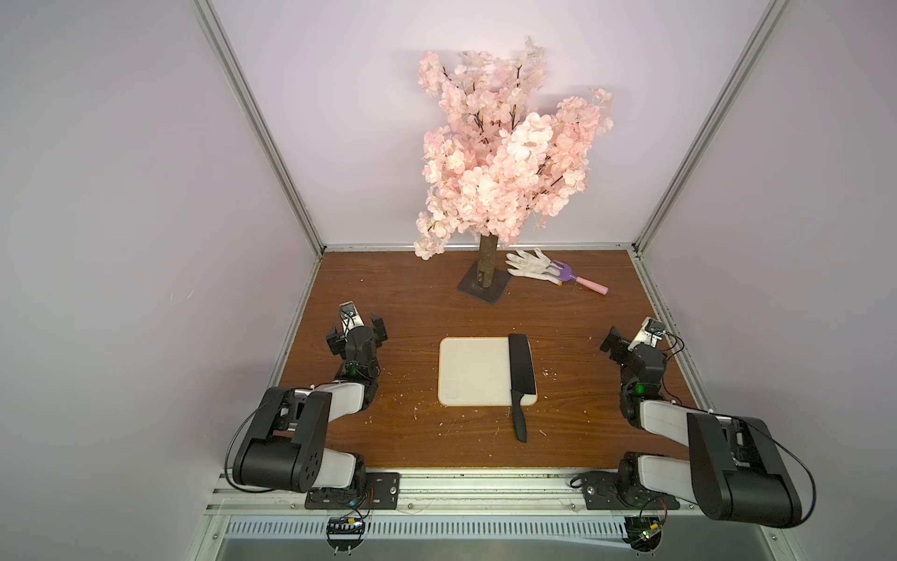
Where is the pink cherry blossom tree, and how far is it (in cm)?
(494, 164), 61.7 cm
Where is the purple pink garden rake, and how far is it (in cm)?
(566, 274), 113.6 cm
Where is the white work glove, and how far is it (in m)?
(520, 262), 1.187 m
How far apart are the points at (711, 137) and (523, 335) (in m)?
0.738
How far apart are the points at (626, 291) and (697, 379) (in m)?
0.311
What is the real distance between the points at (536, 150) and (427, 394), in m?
0.657
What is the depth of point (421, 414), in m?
0.863
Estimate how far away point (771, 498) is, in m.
0.408
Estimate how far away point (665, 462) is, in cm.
57.8
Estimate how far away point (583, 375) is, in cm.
92.0
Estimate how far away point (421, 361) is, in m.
0.958
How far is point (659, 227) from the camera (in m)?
1.152
